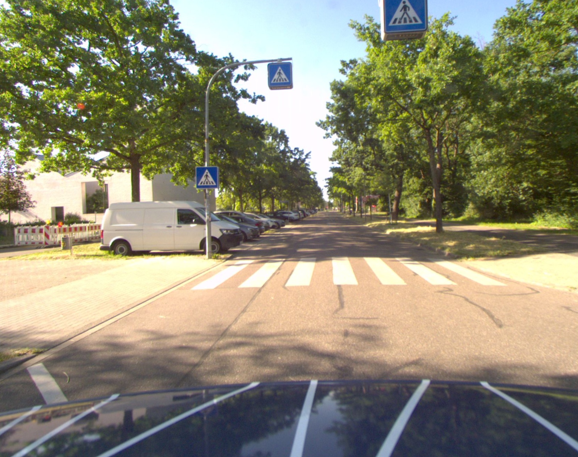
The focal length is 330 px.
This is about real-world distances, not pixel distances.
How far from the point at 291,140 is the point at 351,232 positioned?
143ft

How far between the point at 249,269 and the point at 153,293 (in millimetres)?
3018

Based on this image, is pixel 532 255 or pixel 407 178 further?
pixel 407 178

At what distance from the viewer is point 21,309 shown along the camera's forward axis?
6824mm

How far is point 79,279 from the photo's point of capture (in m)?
9.54

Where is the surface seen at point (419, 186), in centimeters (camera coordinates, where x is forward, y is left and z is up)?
(3734, -1539, 490)

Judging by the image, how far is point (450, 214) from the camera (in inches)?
1379

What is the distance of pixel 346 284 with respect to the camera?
7.36m

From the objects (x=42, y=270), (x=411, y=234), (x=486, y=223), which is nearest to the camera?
(x=42, y=270)

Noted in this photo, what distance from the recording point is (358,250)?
13295 mm

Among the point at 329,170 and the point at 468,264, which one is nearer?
the point at 468,264

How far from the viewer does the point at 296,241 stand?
57.9 ft

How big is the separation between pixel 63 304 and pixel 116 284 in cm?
168

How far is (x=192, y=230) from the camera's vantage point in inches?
494

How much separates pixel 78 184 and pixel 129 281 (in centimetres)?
4535

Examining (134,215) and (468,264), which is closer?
(468,264)

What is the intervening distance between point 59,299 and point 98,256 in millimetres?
6660

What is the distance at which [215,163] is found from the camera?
1142 inches

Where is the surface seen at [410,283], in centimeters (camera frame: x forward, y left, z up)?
(729, -275, -122)

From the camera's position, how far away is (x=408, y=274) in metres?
8.39

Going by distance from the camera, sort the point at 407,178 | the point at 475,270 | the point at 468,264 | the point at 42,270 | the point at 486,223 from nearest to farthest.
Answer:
the point at 475,270 < the point at 468,264 < the point at 42,270 < the point at 486,223 < the point at 407,178

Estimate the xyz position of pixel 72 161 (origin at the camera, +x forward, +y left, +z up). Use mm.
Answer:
(19067, 11763, 3740)

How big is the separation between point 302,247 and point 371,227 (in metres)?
16.6
